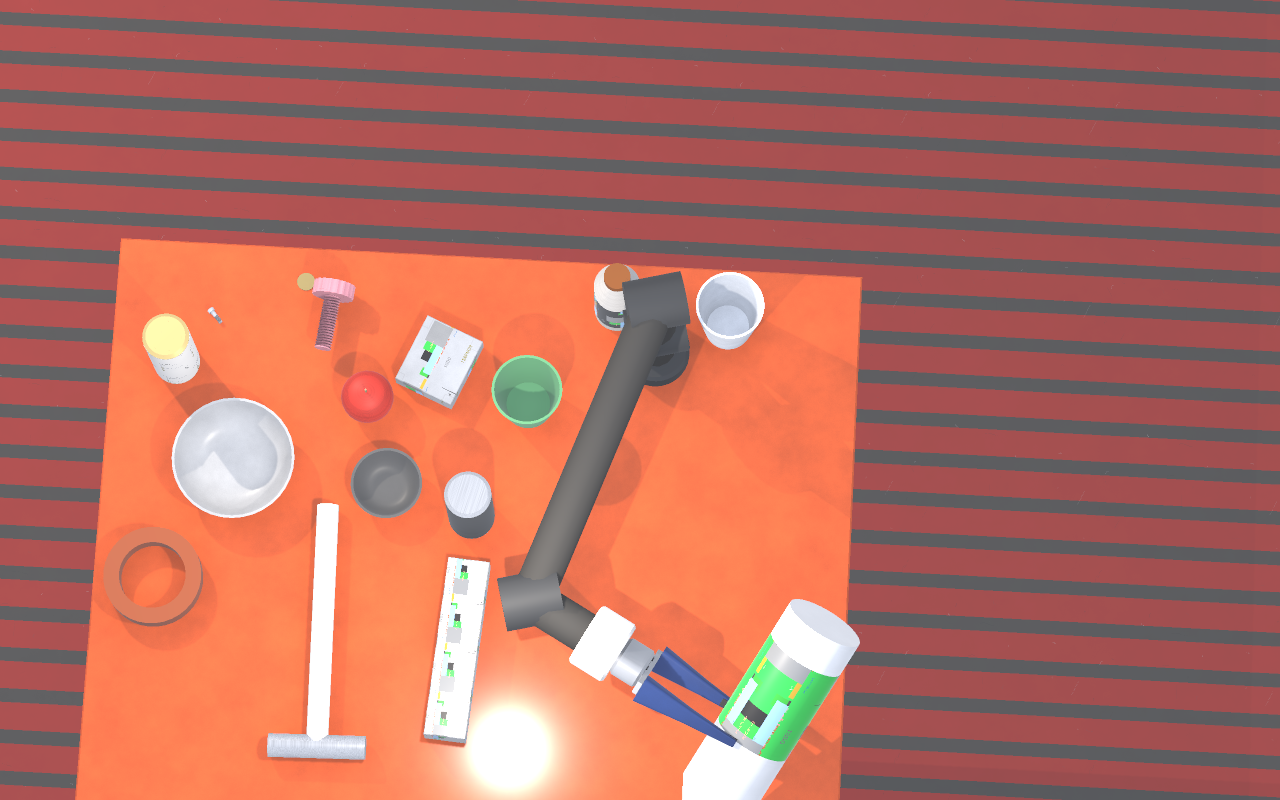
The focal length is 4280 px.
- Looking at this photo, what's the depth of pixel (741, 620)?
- 489 centimetres.
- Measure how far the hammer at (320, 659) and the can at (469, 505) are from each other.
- 26 centimetres.
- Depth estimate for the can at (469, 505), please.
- 478 centimetres.
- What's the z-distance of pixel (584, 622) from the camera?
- 468 centimetres.
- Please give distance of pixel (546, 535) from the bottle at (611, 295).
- 31 centimetres.
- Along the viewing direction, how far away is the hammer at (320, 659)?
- 486 centimetres.
